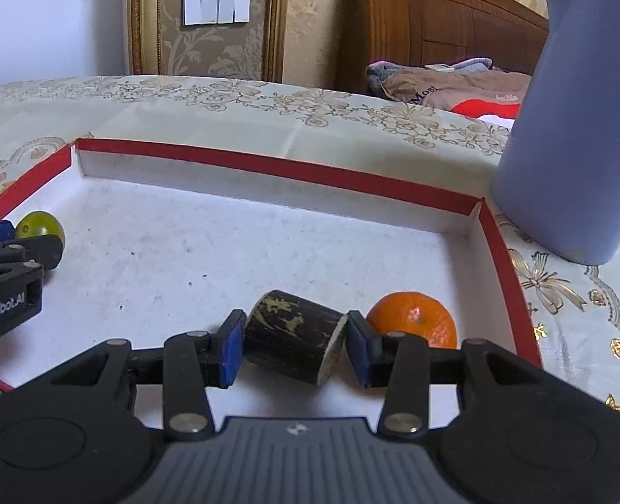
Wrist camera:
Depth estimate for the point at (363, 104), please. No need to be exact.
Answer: 462 mm
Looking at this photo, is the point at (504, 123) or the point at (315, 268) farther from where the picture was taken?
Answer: the point at (504, 123)
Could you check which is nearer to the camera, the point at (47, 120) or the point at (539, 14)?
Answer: the point at (47, 120)
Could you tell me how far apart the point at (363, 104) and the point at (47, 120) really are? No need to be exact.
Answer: 423 mm
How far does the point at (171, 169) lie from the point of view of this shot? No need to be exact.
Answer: 251 mm
